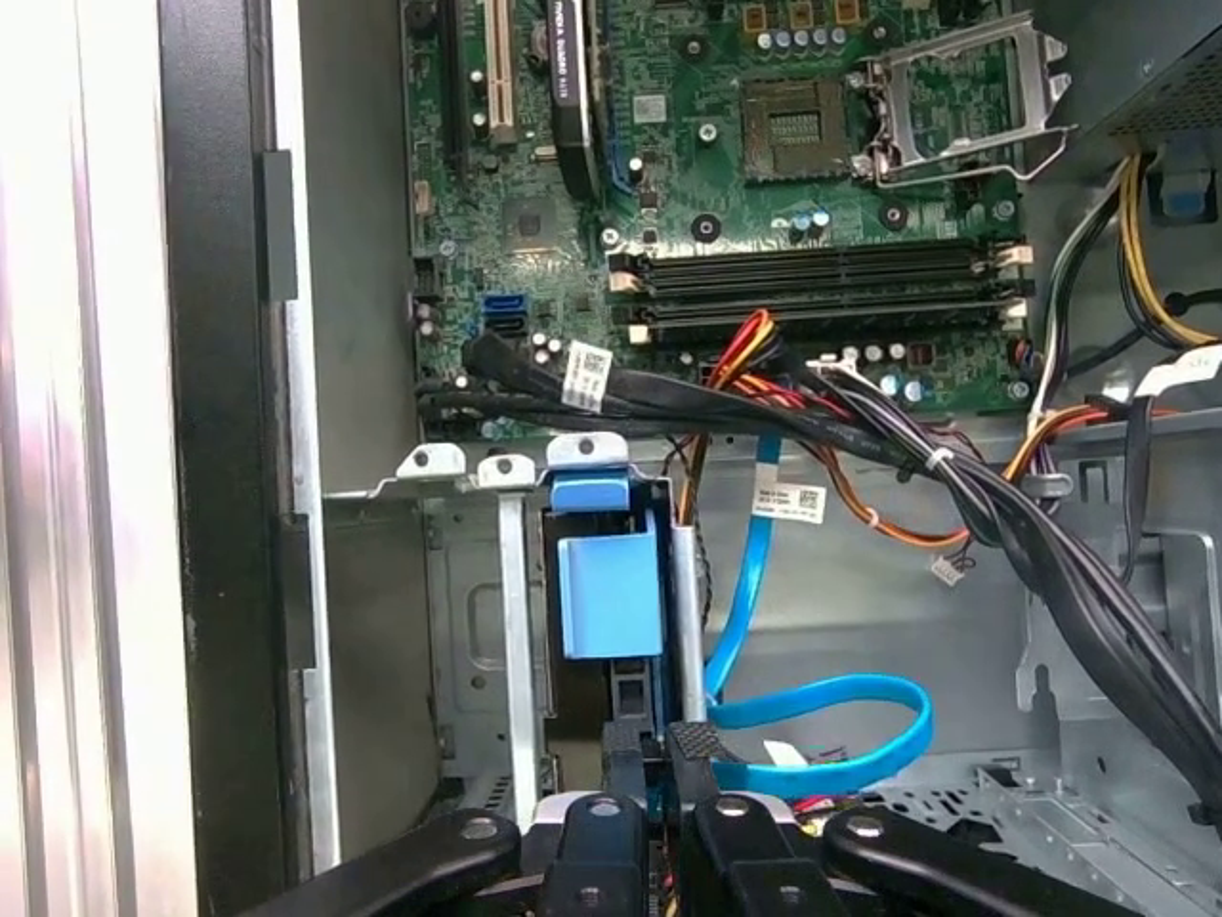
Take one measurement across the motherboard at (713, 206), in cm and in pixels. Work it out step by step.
True span ≈ 24.4 cm
Endpoints: (409, 206), (1018, 206)
Apparent span = 1018 - 409 = 609 px
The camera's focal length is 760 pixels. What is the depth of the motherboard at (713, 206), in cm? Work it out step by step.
Distance from the camera = focal length · true span / apparent span = 760 · 24.4 / 609 = 30.4 cm
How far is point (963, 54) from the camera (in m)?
0.30
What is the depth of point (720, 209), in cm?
30.6
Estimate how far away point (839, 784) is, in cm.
16.3
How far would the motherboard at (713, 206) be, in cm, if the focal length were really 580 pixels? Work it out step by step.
Distance from the camera = focal length · true span / apparent span = 580 · 24.4 / 609 = 23.2 cm
